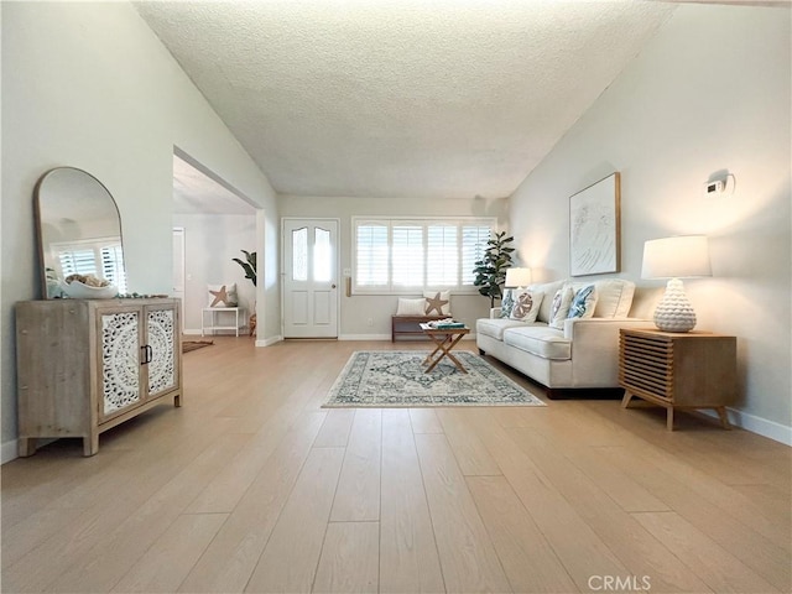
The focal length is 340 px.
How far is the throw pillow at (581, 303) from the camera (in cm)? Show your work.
Opposite edges: (588, 285), (579, 319)
Real size ≈ 28.9 cm
Apparent size = √((588 − 579)² + (319 − 285)²) = 35 px
Depth = focal length × real size / apparent size = 340 × 28.9 / 35 = 280.7 cm
